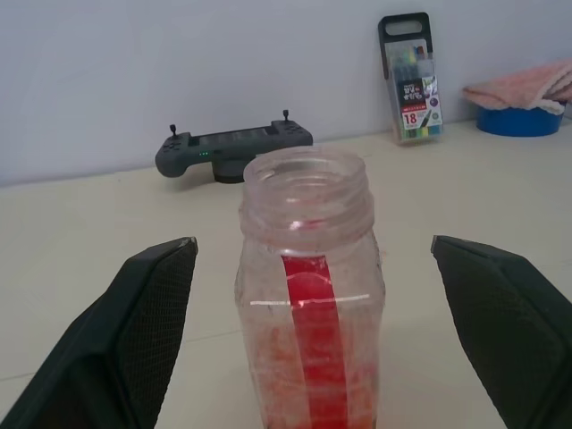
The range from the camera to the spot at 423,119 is 539 mm.
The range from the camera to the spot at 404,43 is 542 mm.
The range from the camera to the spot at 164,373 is 75 mm.
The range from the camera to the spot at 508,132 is 553 mm.
